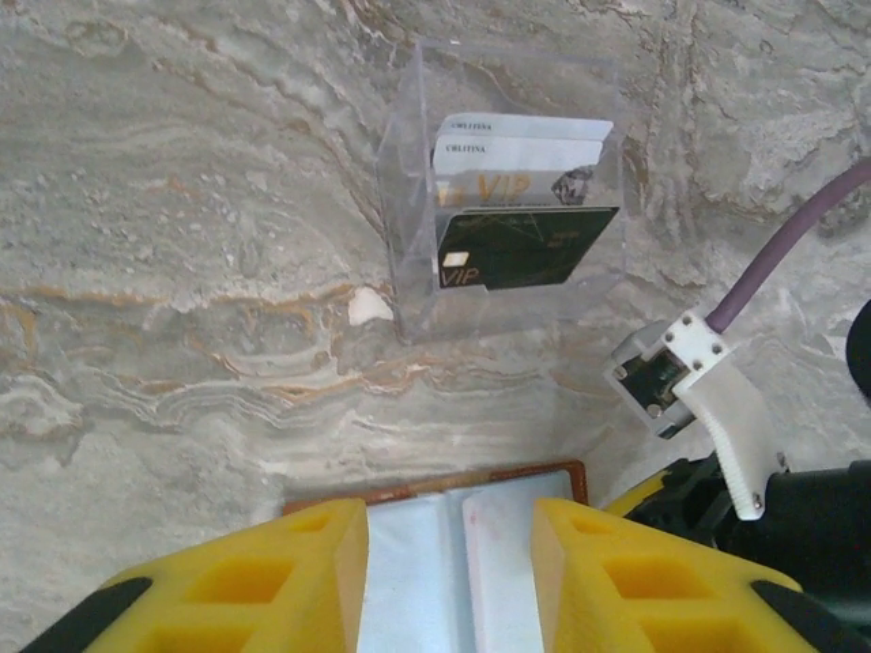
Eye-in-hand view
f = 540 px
Q1. Relative to my fingertips, how far to the side is the thin credit card seen at (494, 248)?
A. 2 cm to the right B. 2 cm to the left
A1. A. 2 cm to the right

Q2. Along the approach axis only, how far from the fingertips to the thin credit card seen at (494, 248)?
A. 93 cm B. 30 cm C. 17 cm D. 53 cm
A2. C. 17 cm

